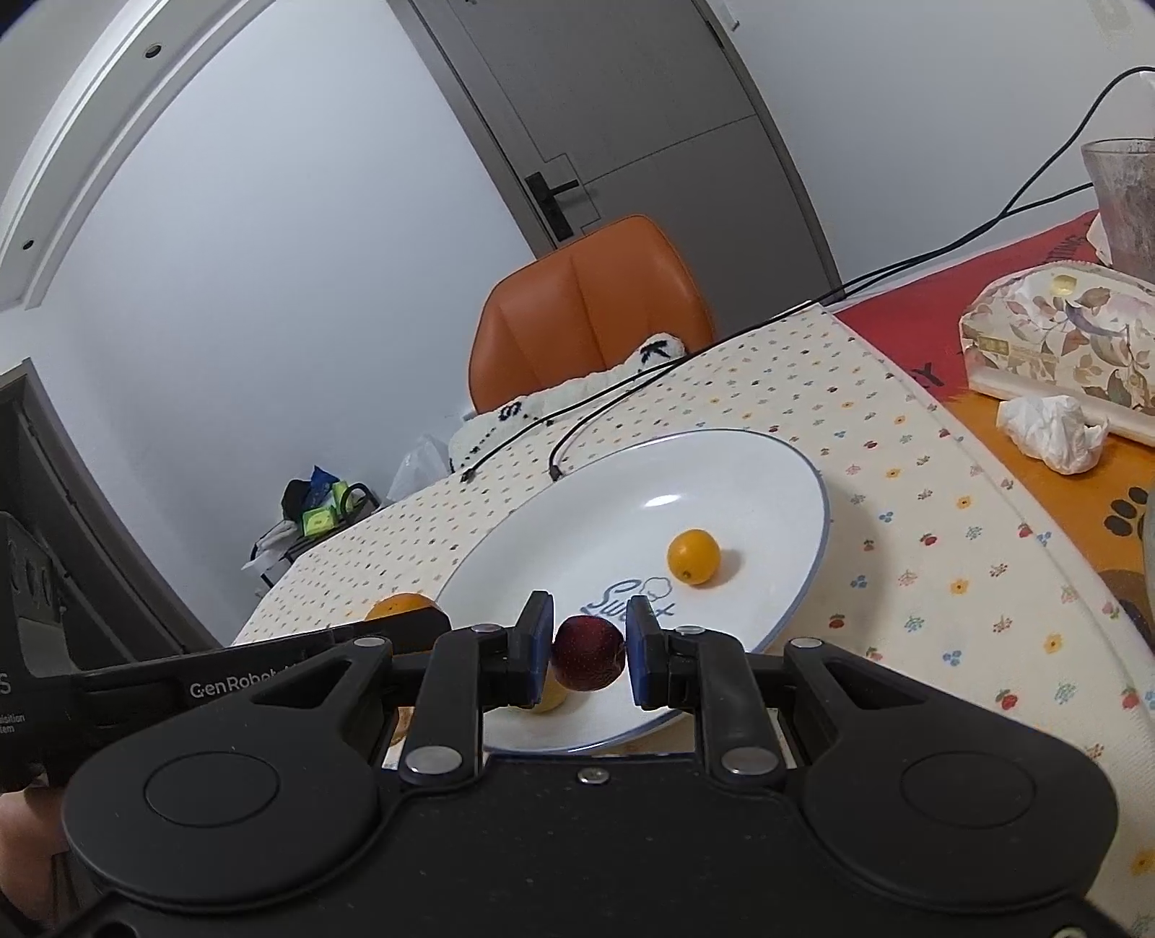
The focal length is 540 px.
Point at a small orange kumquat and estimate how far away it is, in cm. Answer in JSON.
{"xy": [694, 556], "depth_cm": 23.8}
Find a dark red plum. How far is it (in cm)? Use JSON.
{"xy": [589, 651], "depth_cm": 12.1}
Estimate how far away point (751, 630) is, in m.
0.196
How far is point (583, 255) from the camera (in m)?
0.880
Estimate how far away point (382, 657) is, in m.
0.084
